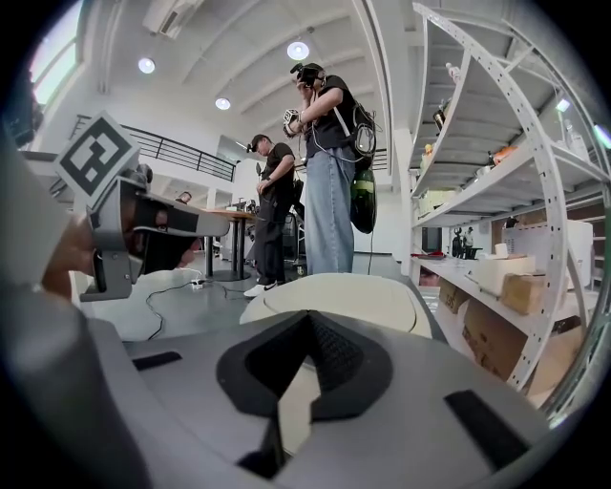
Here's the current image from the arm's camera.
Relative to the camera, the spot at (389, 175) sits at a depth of 142.3 in.
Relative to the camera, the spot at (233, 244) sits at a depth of 75.8 in.
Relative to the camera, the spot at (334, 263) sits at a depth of 25.3 in.
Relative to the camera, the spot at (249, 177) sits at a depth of 177.9 in.
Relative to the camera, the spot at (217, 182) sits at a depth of 188.4 in.
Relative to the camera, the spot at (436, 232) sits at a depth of 193.4 in.
